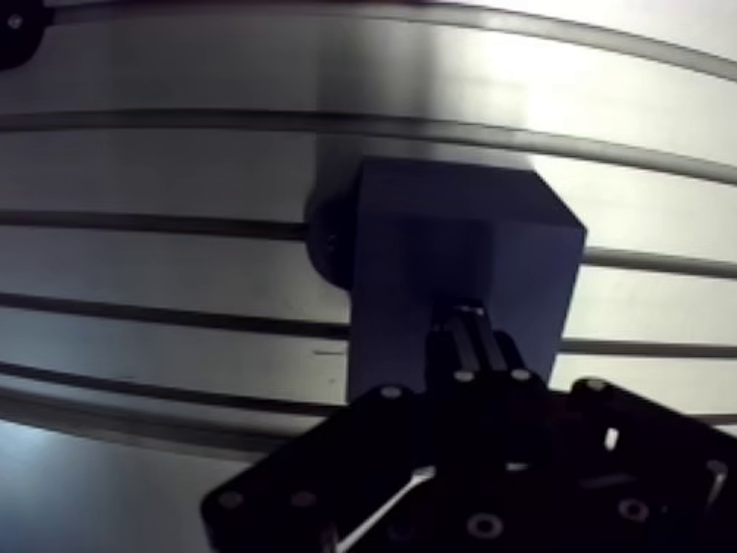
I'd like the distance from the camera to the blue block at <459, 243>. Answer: About 174mm.
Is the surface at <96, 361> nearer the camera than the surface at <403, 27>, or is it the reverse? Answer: The surface at <403, 27>.
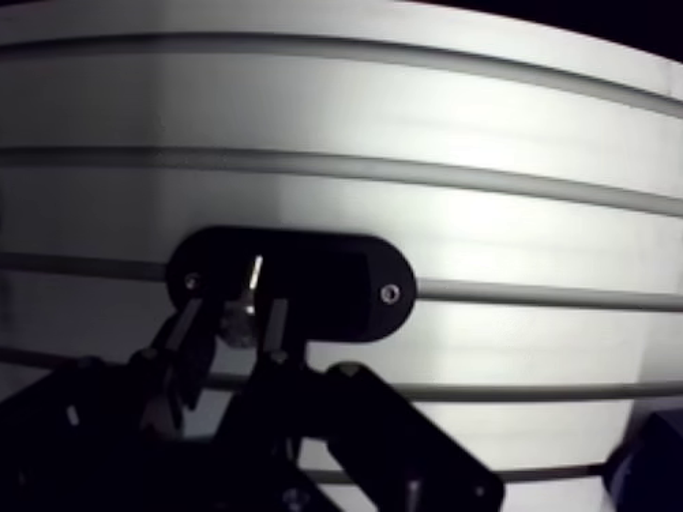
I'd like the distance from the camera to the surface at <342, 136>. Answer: About 210mm.
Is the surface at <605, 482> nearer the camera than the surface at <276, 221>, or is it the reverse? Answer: The surface at <276, 221>.
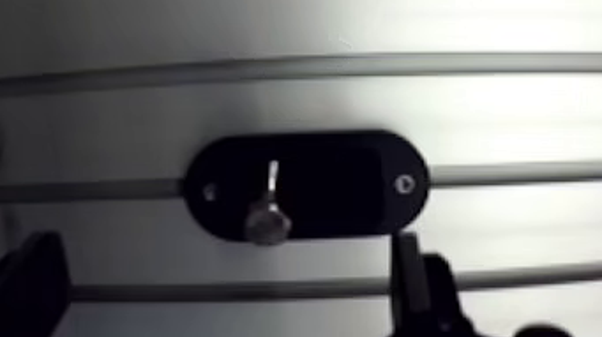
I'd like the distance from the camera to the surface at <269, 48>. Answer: About 283mm.
